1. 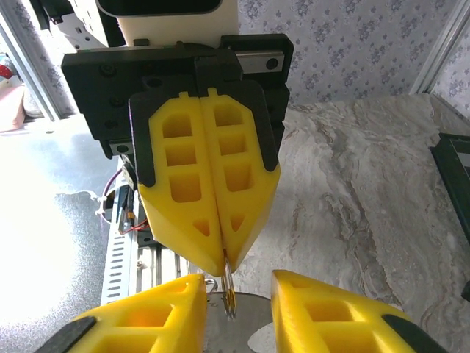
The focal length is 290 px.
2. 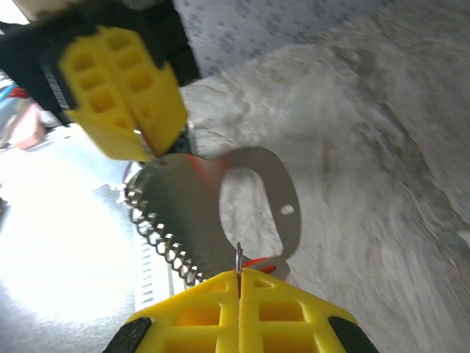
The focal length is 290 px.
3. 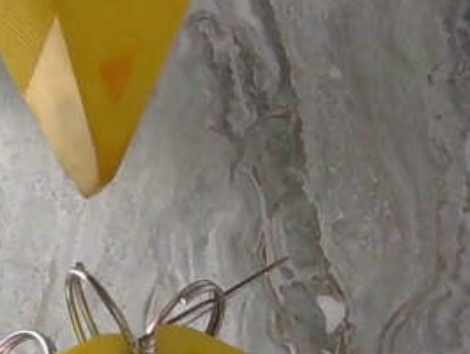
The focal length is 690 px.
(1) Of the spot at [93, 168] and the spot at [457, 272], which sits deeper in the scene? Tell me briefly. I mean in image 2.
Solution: The spot at [93, 168] lies farther out.
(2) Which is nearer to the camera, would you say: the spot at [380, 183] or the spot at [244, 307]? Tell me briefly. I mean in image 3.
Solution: The spot at [244, 307] sits closer.
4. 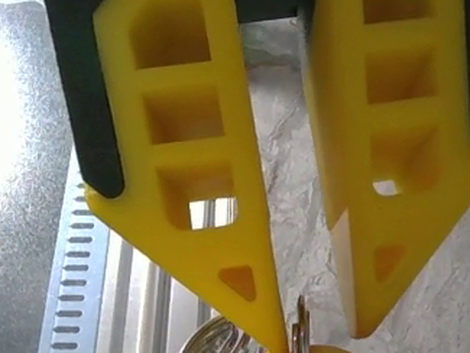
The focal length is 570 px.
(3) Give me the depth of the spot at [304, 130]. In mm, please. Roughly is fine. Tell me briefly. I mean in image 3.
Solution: It's roughly 485 millimeters from the lens.
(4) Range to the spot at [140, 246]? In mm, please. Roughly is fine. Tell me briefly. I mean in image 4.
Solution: The camera is 86 millimeters from the spot at [140, 246].
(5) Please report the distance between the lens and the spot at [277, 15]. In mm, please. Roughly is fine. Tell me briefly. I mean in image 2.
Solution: Estimated at 661 millimeters.
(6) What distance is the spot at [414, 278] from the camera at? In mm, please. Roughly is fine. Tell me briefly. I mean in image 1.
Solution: The spot at [414, 278] sits about 443 millimeters away.
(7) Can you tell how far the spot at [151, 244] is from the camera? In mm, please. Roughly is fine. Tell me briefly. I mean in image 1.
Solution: Somewhere near 474 millimeters.
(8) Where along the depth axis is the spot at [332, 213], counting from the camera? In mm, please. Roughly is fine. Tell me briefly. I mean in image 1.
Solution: Roughly 525 millimeters.
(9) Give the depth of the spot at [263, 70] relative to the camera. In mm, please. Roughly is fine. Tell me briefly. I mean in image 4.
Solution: It's about 482 millimeters away.
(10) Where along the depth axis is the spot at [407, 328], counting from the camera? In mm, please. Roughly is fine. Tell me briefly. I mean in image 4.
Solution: About 389 millimeters.
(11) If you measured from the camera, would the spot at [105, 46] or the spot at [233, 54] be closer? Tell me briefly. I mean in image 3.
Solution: The spot at [105, 46], by the look of it.
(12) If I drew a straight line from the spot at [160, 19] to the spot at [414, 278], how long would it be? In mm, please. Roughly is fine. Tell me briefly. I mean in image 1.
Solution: 501 millimeters
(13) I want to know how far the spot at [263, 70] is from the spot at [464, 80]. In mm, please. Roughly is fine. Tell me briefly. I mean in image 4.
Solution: That's roughly 408 millimeters.
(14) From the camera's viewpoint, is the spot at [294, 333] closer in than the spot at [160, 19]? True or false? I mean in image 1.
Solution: True.
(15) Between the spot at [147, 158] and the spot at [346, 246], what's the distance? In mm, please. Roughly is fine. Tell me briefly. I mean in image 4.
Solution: Straight line: 35 millimeters.
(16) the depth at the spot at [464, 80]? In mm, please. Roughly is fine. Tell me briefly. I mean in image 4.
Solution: It's roughly 81 millimeters from the lens.
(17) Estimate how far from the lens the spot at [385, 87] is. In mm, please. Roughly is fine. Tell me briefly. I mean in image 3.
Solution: I'd estimate 530 millimeters.
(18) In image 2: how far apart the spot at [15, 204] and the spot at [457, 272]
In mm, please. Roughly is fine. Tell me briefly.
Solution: It comes to 752 millimeters.
